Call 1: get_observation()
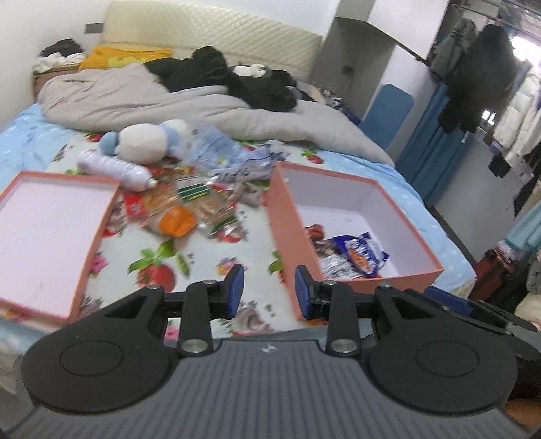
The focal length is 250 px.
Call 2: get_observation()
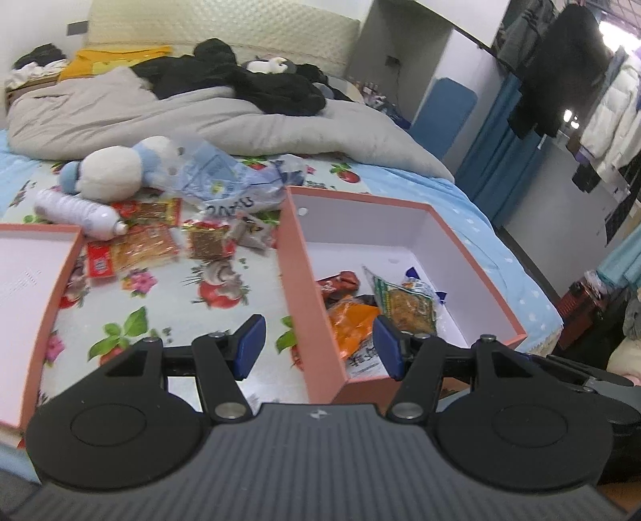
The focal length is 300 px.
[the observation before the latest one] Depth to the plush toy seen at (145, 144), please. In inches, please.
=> About 20.8 in.
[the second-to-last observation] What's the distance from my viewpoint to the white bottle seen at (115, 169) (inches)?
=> About 19.2 in.
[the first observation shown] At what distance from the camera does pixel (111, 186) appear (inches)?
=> About 19.4 in.
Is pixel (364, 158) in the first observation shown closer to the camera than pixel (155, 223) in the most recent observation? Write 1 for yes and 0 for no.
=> 0
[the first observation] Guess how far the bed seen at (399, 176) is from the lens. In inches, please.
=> About 42.0 in.
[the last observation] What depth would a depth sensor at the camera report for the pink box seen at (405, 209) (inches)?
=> About 22.7 in.
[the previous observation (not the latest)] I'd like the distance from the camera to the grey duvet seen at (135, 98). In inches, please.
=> About 30.4 in.
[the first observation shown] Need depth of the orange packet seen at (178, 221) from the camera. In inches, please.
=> About 17.8 in.
